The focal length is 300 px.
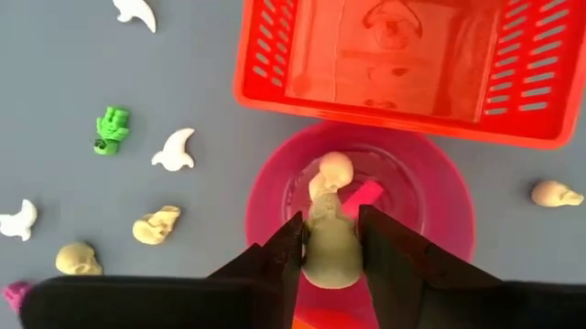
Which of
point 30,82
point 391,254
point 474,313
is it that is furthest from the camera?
point 30,82

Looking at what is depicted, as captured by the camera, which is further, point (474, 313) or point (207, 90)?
point (207, 90)

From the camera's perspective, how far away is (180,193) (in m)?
0.21

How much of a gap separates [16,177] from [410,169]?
0.966 feet

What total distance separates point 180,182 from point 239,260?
0.16 meters

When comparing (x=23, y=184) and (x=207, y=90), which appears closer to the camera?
(x=207, y=90)

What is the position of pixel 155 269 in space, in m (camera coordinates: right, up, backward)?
(-0.106, -0.077, -0.222)

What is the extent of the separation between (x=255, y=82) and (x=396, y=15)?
0.335 feet

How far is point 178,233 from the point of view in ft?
0.71

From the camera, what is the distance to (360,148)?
0.19 m

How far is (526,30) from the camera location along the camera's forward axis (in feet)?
0.51

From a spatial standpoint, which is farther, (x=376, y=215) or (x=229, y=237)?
(x=229, y=237)

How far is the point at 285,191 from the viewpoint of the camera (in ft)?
0.64

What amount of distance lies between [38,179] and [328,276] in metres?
0.25

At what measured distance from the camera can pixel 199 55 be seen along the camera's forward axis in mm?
203

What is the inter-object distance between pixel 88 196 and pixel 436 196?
0.25 meters

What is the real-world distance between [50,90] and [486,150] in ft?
1.01

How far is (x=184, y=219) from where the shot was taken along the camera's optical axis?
8.46 inches

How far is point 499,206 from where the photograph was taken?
186 mm

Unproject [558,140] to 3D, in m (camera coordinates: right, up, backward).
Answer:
(0.113, 0.012, -0.126)

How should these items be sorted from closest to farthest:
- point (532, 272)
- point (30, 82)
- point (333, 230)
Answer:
point (333, 230) < point (532, 272) < point (30, 82)

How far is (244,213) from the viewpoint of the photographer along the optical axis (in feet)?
0.68

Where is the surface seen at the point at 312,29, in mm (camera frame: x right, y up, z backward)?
(11, 89, -190)
